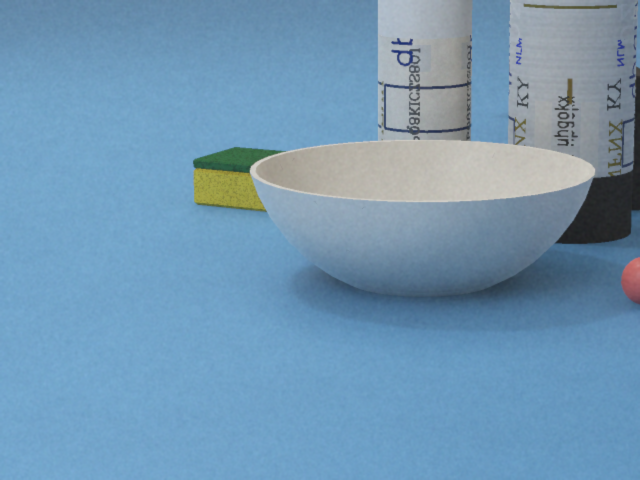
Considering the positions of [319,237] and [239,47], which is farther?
[239,47]

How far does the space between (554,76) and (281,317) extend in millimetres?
251

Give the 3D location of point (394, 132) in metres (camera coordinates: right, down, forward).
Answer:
(0.047, -0.068, 1.170)

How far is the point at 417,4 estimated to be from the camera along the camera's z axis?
1.145 m

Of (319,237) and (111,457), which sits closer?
(111,457)

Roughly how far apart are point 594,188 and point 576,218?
2.1 centimetres

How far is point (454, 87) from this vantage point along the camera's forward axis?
3.809 feet

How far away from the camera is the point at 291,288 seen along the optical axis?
1.000 m

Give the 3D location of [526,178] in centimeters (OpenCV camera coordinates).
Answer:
(11.9, -3.6, 106.5)

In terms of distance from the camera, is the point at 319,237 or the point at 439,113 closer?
the point at 319,237

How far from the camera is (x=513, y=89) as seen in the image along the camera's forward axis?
1109mm

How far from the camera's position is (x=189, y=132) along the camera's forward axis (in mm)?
1520

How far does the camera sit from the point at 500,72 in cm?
187.8

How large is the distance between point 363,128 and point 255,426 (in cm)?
78.5

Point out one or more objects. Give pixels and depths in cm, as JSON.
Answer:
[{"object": "bowl", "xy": [422, 230], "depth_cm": 92.5}]

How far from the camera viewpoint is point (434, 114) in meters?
1.159

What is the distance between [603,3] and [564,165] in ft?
0.341

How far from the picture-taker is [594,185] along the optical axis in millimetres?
1095
